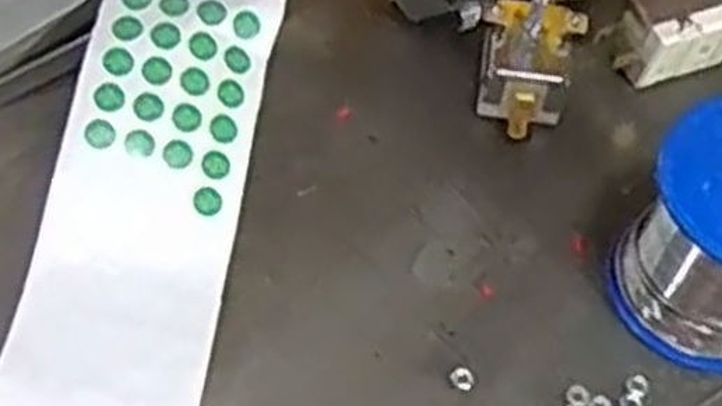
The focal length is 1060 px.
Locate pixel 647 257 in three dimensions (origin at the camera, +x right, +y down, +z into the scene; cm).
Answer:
(9.2, 1.8, 35.0)

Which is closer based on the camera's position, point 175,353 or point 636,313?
point 175,353

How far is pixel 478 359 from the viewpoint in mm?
338

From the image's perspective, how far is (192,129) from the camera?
35.3 cm

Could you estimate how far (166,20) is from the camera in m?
0.36

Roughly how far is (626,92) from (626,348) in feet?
0.35

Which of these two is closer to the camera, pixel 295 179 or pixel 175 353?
pixel 175 353

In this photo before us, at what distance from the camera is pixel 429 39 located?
413 millimetres

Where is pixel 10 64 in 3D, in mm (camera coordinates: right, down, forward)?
(-123, -48, 369)

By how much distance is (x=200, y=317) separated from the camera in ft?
1.08

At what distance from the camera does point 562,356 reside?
33.9 centimetres

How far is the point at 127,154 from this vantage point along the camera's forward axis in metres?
0.35

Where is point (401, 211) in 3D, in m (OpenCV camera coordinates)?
(0.014, 0.003, 0.368)

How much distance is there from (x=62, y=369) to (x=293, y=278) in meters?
0.08

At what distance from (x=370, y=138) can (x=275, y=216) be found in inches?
1.92

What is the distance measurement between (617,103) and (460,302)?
10.4 centimetres

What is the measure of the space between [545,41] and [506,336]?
0.11m

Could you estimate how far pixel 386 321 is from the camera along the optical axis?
34.5 centimetres

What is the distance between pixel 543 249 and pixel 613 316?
0.03 m

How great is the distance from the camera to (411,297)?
1.147 feet
